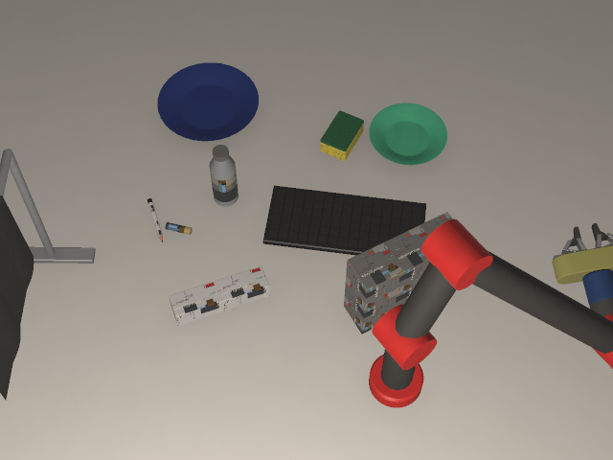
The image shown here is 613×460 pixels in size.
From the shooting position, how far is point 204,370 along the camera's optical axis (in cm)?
171.8

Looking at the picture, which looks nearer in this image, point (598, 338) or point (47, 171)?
point (598, 338)

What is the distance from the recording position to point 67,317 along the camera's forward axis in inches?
69.80

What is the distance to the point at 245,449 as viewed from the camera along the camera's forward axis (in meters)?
1.641

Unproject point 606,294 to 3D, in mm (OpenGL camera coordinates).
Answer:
(511, -110, -1655)

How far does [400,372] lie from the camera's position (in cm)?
159.7

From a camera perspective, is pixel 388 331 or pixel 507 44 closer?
pixel 388 331

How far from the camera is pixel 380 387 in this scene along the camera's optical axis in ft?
5.457

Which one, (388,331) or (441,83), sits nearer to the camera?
(388,331)

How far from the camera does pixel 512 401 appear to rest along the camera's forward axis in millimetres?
1688

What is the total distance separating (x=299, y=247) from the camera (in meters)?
1.848

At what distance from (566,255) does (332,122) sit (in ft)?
1.813

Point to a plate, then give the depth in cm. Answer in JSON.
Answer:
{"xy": [408, 133], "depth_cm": 199.4}

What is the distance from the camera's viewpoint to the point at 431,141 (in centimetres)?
198.1

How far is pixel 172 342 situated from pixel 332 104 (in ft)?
2.045

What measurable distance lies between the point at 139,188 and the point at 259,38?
0.459 meters

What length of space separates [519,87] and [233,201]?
0.666 m

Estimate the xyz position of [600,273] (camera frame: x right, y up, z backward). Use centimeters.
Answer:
(50.4, -7.5, -166.9)
